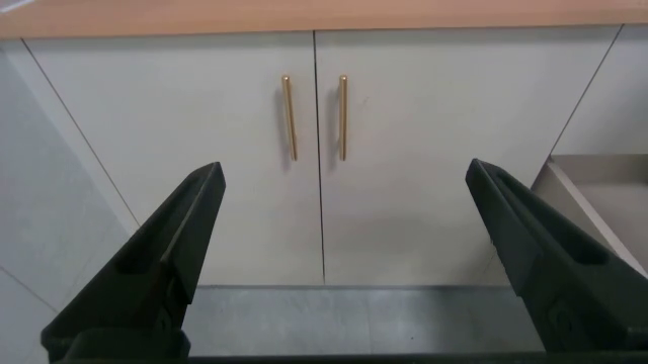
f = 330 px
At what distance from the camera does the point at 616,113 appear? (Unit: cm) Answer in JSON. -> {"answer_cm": 53}
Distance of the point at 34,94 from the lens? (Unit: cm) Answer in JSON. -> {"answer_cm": 51}
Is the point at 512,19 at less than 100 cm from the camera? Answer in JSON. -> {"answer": true}
